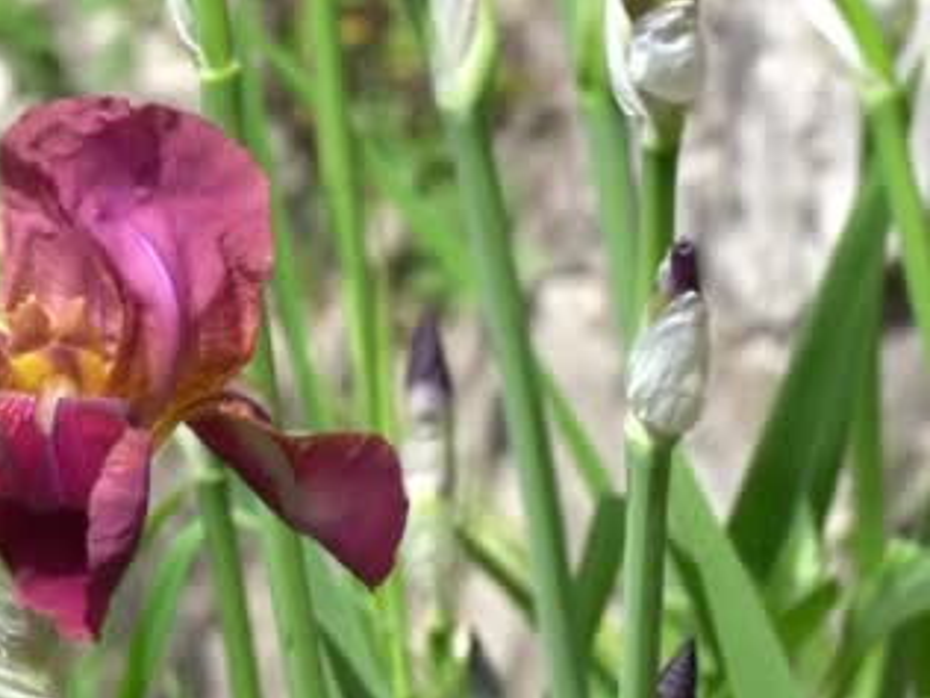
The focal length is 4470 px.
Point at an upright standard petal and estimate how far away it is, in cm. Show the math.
Position in the image: (139, 240)
Endpoints: (45, 104), (231, 375)
Size in the image = sqrt((231 - 45)**2 + (375 - 104)**2) = 329 px
Real size ~ 5.2 cm
Distance = focal length * real size / size in the image = 4470 * 5.2 / 329 = 70.7 cm
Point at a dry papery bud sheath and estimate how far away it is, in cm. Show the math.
Position in the image: (431, 478)
Endpoints: (428, 313), (431, 628)
Size in the image = sqrt((431 - 428)**2 + (628 - 313)**2) = 315 px
Real size ~ 6.6 cm
Distance = focal length * real size / size in the image = 4470 * 6.6 / 315 = 93.7 cm
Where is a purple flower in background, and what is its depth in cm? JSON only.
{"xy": [69, 343], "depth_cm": 71.2}
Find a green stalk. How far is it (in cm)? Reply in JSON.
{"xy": [525, 449], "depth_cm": 83.3}
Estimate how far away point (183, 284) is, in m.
0.703
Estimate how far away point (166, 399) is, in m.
0.707
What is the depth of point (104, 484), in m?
0.678
